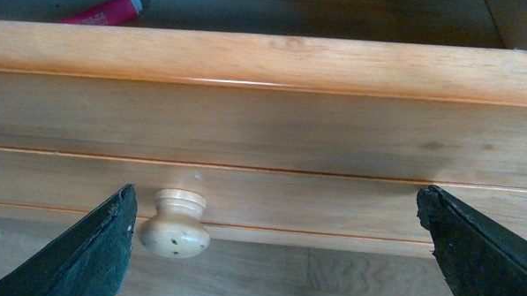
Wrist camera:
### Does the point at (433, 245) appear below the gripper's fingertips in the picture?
Yes.

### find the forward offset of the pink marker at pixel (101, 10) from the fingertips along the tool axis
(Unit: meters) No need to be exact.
0.15 m.

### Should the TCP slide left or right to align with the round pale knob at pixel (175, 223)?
Left.

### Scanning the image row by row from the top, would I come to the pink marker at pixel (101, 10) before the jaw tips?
Yes.

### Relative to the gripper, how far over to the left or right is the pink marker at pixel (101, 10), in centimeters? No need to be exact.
10 cm left.

